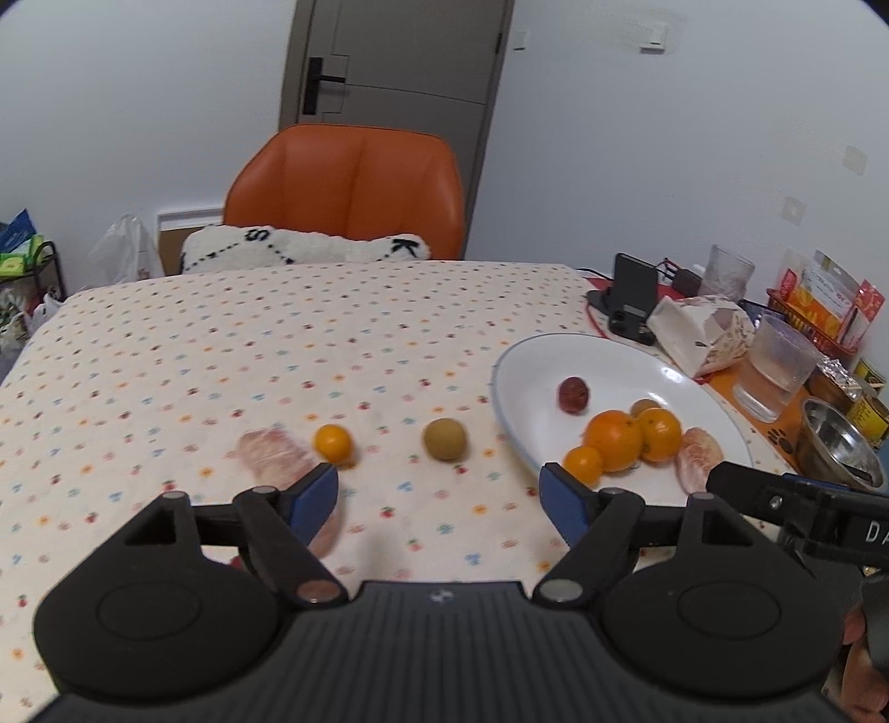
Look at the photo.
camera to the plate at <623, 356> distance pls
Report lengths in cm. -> Approx. 33.5 centimeters
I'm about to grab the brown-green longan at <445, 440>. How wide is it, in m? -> Approx. 0.027 meters
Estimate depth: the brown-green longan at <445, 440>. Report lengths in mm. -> Approx. 245 millimeters
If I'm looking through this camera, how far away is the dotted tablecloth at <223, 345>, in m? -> Approx. 0.313 meters
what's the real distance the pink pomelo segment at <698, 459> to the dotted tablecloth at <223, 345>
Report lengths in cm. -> Approx. 37.8 centimeters
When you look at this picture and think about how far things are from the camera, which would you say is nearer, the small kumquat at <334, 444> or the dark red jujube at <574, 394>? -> The small kumquat
